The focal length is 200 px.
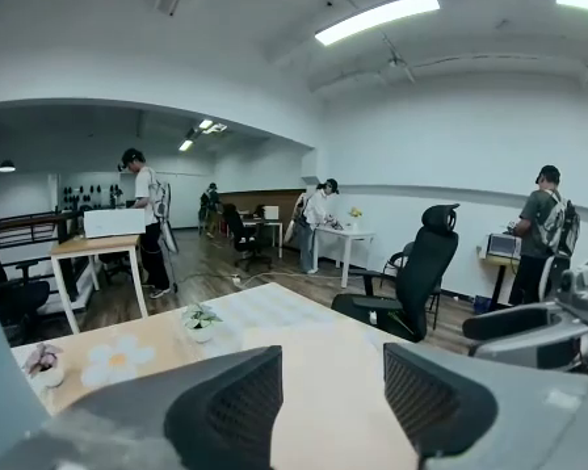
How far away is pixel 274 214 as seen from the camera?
12.319 ft

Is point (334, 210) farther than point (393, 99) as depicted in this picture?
Yes

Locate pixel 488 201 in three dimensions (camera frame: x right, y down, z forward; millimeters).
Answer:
(2254, -445, 1643)

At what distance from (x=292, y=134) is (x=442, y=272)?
113.30 inches

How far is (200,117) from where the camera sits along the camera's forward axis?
7.360ft

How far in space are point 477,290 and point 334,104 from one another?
3.635 m

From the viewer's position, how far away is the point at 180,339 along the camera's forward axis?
41.6 cm

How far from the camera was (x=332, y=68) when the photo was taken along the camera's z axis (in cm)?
257.3

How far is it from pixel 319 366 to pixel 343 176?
122.50 inches

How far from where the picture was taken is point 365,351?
291mm

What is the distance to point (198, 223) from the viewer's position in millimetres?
5988

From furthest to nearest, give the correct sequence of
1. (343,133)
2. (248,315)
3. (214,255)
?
(214,255)
(343,133)
(248,315)

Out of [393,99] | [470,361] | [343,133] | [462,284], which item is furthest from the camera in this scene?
[343,133]

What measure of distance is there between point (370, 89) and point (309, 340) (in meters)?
3.515

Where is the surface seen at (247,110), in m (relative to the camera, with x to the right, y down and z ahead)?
(-0.663, -1.642, 2.452)

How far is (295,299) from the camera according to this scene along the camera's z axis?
0.640m

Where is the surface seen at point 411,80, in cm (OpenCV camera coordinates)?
(146.2, -212.6, 199.6)

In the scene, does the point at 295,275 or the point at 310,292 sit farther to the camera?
the point at 295,275

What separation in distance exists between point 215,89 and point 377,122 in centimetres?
221.8

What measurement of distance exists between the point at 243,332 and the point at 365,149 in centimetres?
298.9

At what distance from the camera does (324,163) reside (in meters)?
3.307

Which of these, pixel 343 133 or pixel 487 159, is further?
pixel 343 133

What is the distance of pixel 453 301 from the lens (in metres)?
1.904
